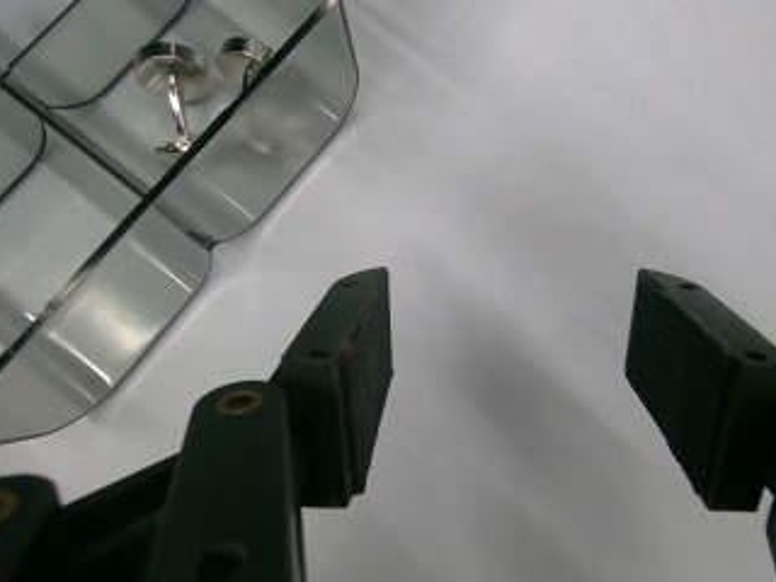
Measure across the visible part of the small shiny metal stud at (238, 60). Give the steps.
Real span ≈ 1.4 cm
Opposite edges: (226, 77), (254, 40)
Span in the image = √((254 - 226)² + (77 - 40)²) = 46 px
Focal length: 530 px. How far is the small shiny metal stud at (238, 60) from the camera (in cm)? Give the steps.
Distance from the camera = focal length · real span / span in the image = 530 · 1.4 / 46 = 16.1 cm
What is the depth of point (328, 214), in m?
0.15
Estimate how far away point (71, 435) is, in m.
0.14
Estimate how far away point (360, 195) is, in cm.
14.9
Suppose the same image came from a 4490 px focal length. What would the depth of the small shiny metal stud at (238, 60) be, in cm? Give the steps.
Distance from the camera = focal length · real span / span in the image = 4490 · 1.4 / 46 = 136.7 cm
